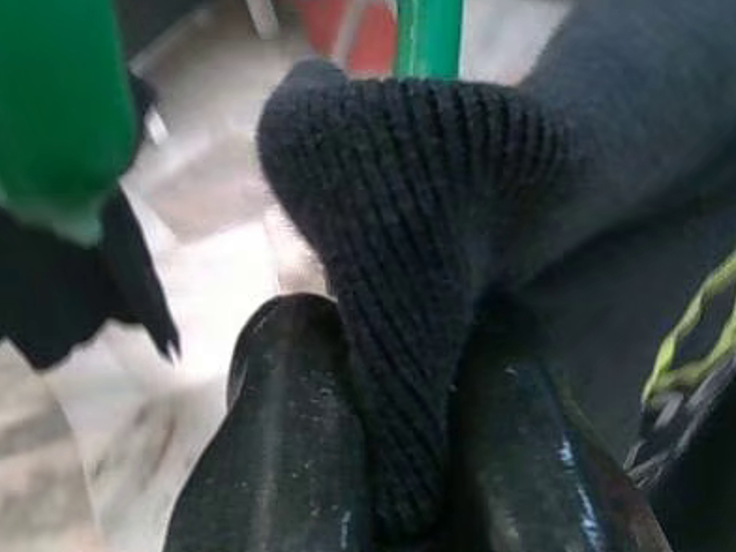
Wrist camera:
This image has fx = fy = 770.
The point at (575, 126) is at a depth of 7.7 cm.
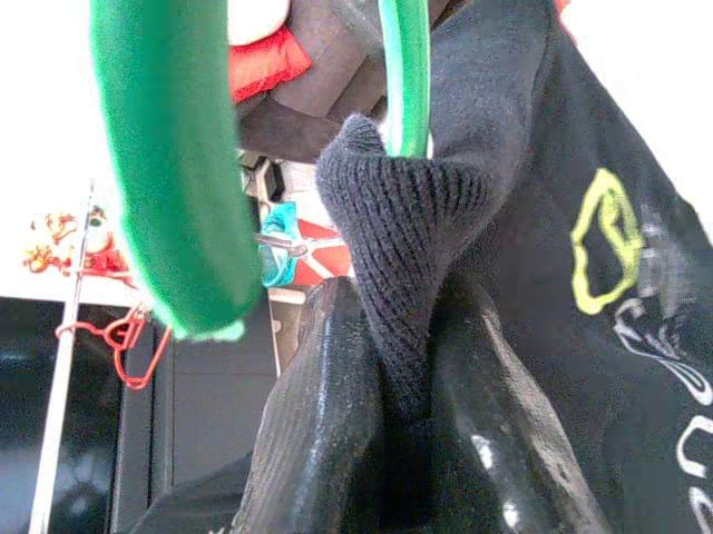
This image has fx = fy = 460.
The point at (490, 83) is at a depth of 12.5 cm.
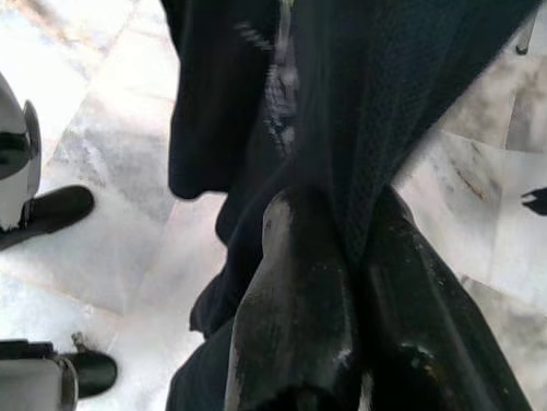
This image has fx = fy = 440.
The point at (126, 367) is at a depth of 70.1 cm.
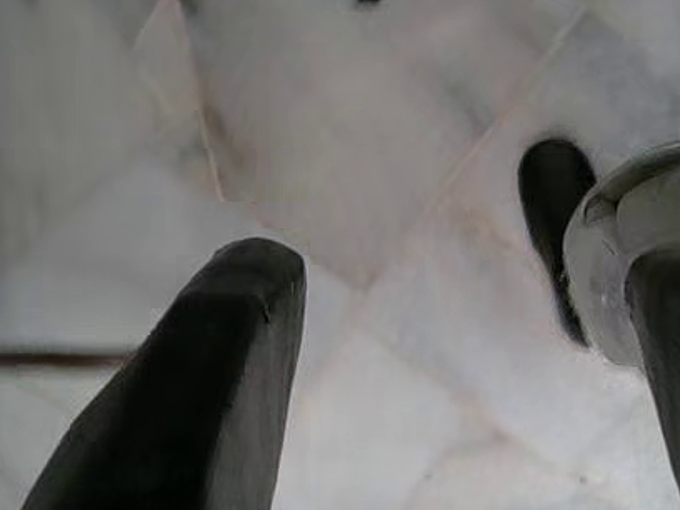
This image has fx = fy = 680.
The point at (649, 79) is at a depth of 55.5 cm.
